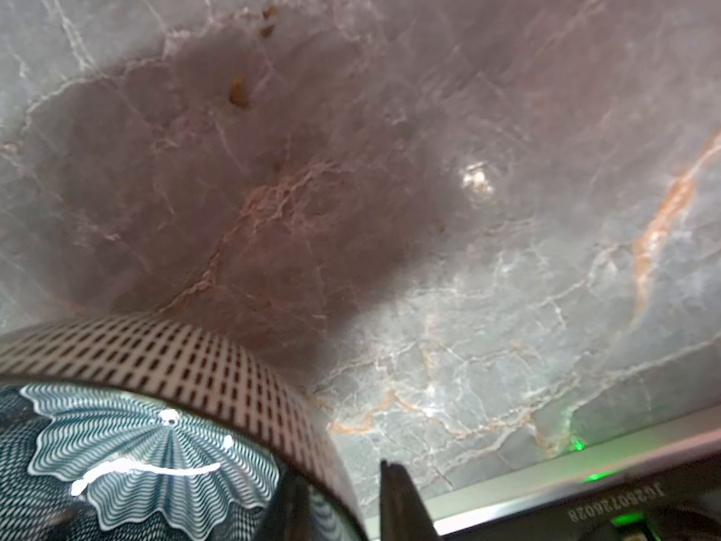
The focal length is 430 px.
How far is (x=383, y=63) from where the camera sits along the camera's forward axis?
0.101 metres

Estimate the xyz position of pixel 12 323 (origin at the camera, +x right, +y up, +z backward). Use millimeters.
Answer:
(-104, -15, -123)

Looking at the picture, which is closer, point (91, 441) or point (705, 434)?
point (91, 441)

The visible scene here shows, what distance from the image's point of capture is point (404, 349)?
138 millimetres

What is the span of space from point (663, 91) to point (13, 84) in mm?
158

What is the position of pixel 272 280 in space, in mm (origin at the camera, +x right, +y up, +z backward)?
(-26, -2, -124)

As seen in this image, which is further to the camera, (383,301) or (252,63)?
(383,301)

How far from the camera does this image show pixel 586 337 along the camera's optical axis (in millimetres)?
141

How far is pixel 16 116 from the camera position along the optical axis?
0.323 feet

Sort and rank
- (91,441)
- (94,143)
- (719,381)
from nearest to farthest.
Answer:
(94,143) → (91,441) → (719,381)

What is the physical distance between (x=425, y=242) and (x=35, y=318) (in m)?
0.116

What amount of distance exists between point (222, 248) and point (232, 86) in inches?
1.59

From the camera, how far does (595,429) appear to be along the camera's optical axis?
0.160 metres

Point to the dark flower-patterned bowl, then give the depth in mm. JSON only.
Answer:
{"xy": [30, 502], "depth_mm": 116}

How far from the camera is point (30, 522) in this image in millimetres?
115

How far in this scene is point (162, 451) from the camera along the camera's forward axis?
0.430 feet

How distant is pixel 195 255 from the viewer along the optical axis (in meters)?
0.119
